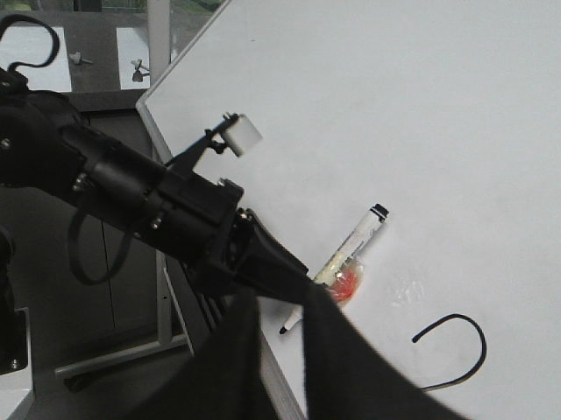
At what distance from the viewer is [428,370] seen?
0.30 m

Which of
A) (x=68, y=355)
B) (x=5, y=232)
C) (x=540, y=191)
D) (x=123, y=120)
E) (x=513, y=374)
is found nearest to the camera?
(x=513, y=374)

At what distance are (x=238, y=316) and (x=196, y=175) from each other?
0.734ft

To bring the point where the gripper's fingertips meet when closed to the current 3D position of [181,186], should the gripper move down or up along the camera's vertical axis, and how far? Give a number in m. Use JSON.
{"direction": "up", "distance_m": 0.042}

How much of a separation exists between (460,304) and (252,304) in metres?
0.25

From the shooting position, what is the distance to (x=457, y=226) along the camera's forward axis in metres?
0.33

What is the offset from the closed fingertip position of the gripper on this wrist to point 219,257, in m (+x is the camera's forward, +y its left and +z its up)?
(0.160, 0.042, -0.005)

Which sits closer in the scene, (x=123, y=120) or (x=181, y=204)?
(x=181, y=204)

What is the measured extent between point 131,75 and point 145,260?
1.550 feet

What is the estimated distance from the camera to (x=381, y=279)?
0.35 metres

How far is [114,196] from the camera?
0.940ft

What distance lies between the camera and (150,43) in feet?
2.45

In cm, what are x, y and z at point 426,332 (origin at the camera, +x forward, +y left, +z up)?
(31.1, -10.3, -9.5)

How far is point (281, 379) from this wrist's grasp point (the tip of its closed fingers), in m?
0.28

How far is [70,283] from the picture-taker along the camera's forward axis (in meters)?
1.09

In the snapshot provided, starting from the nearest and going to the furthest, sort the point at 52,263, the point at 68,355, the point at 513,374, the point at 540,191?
the point at 513,374 < the point at 540,191 < the point at 52,263 < the point at 68,355

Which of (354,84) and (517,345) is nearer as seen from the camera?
(517,345)

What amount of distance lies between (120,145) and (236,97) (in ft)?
1.09

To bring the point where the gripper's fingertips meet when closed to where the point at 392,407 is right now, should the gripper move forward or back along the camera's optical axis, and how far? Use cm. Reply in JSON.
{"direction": "back", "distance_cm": 5.5}

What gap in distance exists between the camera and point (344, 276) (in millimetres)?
358

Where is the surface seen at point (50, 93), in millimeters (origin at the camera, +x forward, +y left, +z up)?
(281, 151, 70)

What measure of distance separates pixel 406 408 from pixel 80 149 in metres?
0.27

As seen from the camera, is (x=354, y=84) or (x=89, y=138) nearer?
(x=89, y=138)

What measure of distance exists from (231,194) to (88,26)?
1107 mm

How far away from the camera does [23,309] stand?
0.51 m

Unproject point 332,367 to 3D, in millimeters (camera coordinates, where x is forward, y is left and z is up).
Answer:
(74, -8, -29)

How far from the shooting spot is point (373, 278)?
1.165 ft
